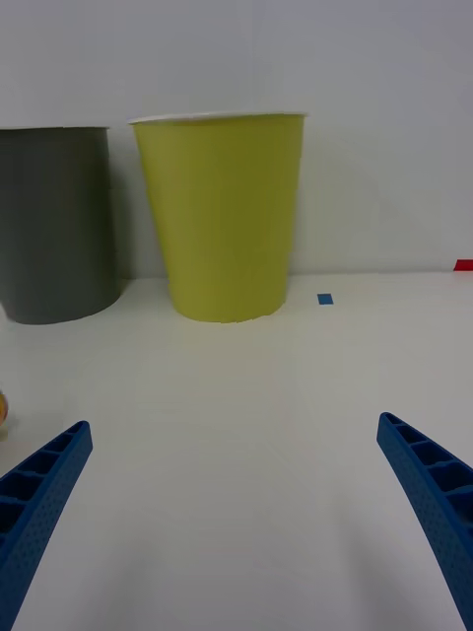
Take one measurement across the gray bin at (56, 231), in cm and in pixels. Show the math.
Physical span ≈ 22.8 cm
Edges: (53, 128), (60, 321)
Apparent span = √((60 - 53)² + (321 - 128)²) = 193 px
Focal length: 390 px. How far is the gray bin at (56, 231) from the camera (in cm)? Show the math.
Distance = focal length · physical span / apparent span = 390 · 22.8 / 193 = 46.1 cm
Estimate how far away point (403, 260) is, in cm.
61.3
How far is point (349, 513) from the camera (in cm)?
23.1
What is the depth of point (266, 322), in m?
0.473
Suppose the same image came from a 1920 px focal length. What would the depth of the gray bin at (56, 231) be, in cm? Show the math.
Distance = focal length · physical span / apparent span = 1920 · 22.8 / 193 = 226.8 cm
